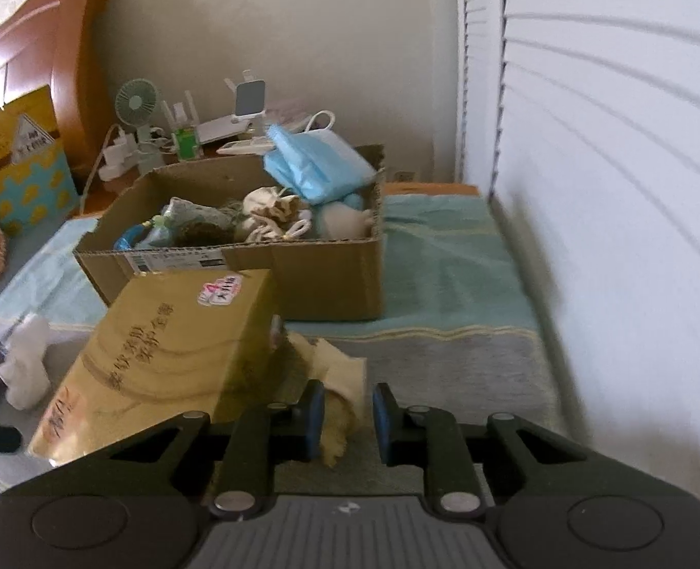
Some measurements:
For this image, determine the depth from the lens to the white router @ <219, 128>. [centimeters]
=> 77.9 centimeters
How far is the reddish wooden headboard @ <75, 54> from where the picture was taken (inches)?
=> 23.5 inches
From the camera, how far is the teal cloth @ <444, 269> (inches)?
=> 10.8 inches
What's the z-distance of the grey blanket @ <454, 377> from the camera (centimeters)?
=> 19.8 centimeters
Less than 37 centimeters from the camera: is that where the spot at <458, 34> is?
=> no
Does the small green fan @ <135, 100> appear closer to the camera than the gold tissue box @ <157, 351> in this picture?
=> no
